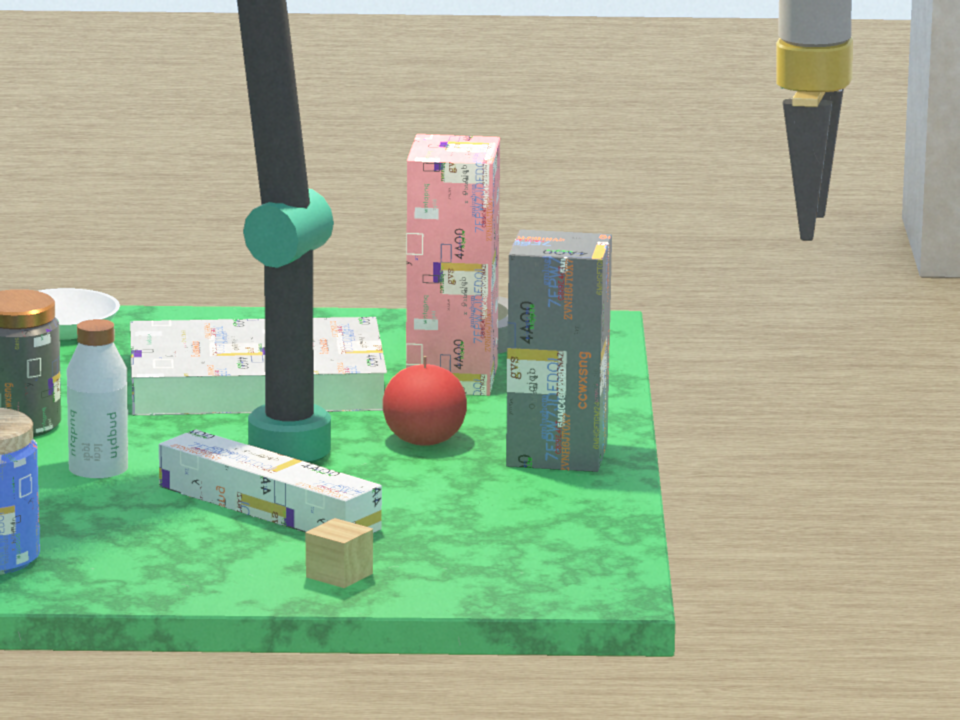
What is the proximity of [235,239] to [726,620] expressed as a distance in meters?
1.673

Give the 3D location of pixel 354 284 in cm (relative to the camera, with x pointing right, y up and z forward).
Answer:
(-19.1, 11.5, 653.1)

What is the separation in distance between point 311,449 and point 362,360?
168 millimetres

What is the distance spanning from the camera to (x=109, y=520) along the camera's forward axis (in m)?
3.402

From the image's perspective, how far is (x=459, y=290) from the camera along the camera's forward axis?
3656 millimetres

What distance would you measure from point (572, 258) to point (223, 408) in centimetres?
36.5

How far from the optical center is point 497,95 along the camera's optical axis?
7.535 meters

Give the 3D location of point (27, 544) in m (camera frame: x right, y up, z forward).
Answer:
(-0.348, -0.142, 3.294)

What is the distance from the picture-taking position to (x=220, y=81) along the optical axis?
760.2cm

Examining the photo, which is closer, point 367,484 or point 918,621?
point 367,484

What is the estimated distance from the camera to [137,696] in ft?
16.613

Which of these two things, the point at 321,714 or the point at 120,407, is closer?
the point at 120,407

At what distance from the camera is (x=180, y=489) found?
136.08 inches

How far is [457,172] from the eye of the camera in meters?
3.621

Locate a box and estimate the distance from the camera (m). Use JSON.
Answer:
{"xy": [453, 257], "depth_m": 3.646}

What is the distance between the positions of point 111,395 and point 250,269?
3.129m

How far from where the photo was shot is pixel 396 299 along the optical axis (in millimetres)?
6465
